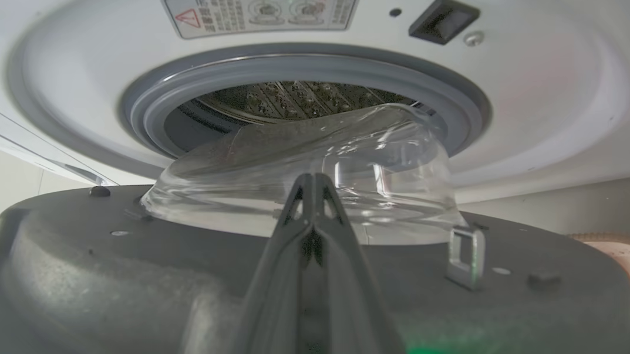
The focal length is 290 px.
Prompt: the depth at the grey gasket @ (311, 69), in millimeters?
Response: Somewhere near 180 millimeters.

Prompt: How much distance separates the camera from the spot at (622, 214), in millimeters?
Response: I'd say 430 millimeters.

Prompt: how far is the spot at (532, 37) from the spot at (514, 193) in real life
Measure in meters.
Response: My estimate is 0.453 meters.

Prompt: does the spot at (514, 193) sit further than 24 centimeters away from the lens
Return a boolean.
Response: True

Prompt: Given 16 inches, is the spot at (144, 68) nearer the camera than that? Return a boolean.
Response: True

